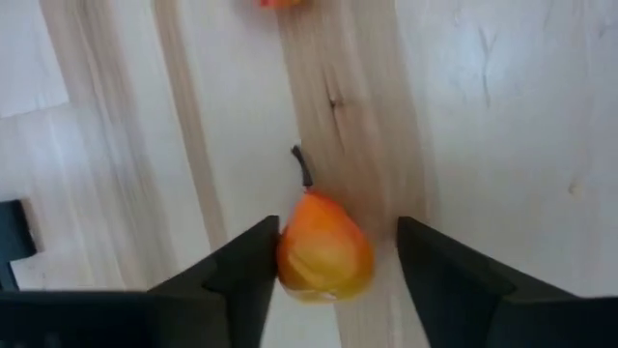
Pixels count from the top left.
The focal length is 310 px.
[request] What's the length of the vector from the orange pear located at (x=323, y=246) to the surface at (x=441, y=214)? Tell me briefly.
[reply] 0.045 m
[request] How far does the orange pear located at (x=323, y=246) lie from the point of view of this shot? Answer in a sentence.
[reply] It's roughly 0.090 m from the lens.
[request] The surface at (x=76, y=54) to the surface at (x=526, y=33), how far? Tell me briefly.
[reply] Straight line: 0.155 m.
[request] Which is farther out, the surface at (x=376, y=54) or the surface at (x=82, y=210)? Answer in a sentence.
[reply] I think the surface at (x=82, y=210).
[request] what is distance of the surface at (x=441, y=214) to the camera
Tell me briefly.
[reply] Approximately 0.107 m.
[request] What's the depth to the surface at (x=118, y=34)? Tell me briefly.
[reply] Approximately 0.113 m.
